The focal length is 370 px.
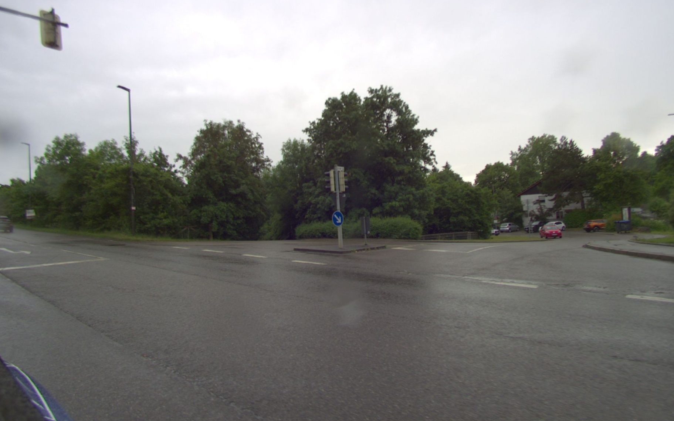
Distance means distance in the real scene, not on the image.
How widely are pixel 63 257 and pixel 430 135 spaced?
29276 millimetres

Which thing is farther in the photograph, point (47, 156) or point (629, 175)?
point (629, 175)

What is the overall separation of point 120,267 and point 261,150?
3189 cm

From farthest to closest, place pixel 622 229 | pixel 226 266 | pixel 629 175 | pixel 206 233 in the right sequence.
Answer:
pixel 629 175 > pixel 622 229 > pixel 206 233 > pixel 226 266

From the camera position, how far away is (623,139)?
2101 inches

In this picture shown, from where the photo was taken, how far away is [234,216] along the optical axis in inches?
1180

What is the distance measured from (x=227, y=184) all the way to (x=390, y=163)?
44.0ft

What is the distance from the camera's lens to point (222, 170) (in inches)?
1202

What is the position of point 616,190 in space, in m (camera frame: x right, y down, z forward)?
(40.64, -2.78, 54.35)

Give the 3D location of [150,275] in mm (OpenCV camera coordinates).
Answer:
(-4864, 1648, 9526)

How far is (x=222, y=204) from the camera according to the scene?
29331 mm

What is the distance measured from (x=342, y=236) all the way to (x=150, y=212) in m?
13.8

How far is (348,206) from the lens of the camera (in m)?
30.6

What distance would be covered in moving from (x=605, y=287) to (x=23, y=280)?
1325cm

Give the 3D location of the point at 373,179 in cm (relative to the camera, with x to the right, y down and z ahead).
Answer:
(301, -249, 3067)

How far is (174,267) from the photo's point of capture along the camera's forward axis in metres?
11.0

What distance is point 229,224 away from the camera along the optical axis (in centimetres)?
3045

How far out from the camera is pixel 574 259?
11926mm

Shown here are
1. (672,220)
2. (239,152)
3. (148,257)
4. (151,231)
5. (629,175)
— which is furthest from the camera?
(629,175)

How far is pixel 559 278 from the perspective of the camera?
336 inches

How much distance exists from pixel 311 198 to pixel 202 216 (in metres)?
8.91

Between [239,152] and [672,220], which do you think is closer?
[239,152]

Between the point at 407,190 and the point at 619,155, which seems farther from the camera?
the point at 619,155
